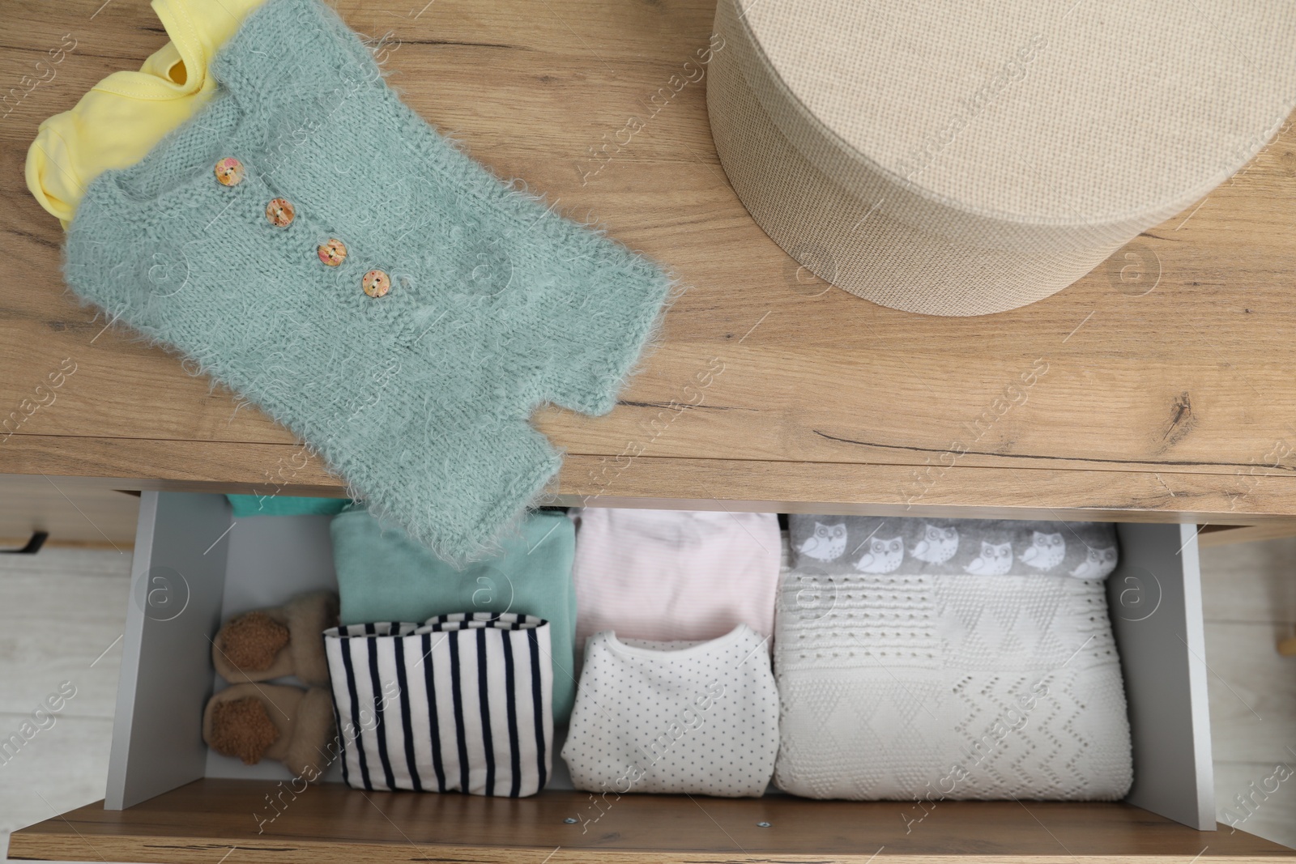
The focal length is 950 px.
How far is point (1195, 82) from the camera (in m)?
0.40
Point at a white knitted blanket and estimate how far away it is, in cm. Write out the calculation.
Location: (948, 689)
Opposite edges: (777, 676), (1124, 700)
Apparent size = sqrt((1124 - 777)^2 + (700 - 676)^2) = 348 px
Real size ≈ 22.8 cm
Distance = focal length * real size / apparent size = 950 * 22.8 / 348 = 62.2 cm
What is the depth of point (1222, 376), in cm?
48.4
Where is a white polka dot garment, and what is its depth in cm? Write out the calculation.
Location: (674, 715)
Opposite edges: (570, 725), (778, 708)
Apparent size = sqrt((778 - 570)^2 + (725 - 708)^2) = 209 px
Real size ≈ 13.3 cm
Distance = focal length * real size / apparent size = 950 * 13.3 / 209 = 60.5 cm
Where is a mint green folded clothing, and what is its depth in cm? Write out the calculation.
Location: (468, 589)
Opposite edges: (334, 555), (574, 604)
Apparent size = sqrt((574 - 334)^2 + (604 - 555)^2) = 245 px
Real size ≈ 16.3 cm
Distance = focal length * real size / apparent size = 950 * 16.3 / 245 = 63.2 cm
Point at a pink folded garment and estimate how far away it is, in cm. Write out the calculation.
Location: (673, 572)
Opposite edges: (574, 576), (777, 570)
Apparent size = sqrt((777 - 574)^2 + (576 - 570)^2) = 203 px
Real size ≈ 13.7 cm
Distance = focal length * real size / apparent size = 950 * 13.7 / 203 = 64.1 cm
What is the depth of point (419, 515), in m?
0.46
